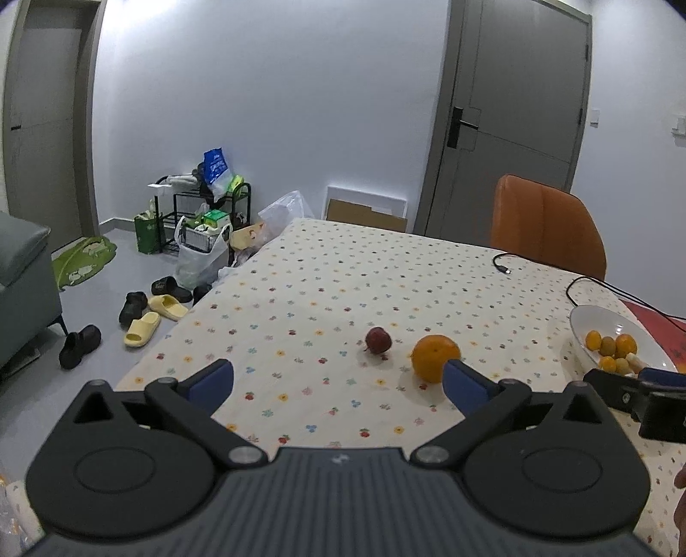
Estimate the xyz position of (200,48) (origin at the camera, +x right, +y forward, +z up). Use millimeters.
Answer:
(-886, 1453, 1502)

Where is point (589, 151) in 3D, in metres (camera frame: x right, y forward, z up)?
(1.355, 1.225, 0.736)

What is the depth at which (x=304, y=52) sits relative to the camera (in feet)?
4.62

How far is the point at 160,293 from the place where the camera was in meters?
1.51

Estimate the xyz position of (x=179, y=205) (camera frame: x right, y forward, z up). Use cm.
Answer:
(-109.1, 193.0, 55.5)

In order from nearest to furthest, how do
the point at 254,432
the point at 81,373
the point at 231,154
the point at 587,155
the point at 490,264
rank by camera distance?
the point at 254,432
the point at 490,264
the point at 81,373
the point at 587,155
the point at 231,154

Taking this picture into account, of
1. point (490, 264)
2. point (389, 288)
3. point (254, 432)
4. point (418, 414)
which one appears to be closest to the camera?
point (254, 432)

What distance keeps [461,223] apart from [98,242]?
99.80 inches

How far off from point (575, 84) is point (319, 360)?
79.36 inches

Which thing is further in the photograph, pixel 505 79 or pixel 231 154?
pixel 231 154

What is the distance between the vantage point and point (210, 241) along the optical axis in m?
1.56

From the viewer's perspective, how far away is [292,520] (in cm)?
4.1

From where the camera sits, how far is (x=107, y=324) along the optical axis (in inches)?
49.67

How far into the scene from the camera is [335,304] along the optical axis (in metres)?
0.35

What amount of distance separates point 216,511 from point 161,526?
0.01 meters

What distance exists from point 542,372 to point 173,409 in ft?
1.11

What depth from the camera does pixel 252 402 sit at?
0.22 m

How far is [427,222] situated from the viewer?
1730mm

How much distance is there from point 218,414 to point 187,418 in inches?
6.02

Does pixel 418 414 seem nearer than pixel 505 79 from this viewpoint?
Yes

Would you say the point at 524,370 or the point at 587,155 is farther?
the point at 587,155

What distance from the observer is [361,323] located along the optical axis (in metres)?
0.33

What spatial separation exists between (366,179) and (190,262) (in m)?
1.06
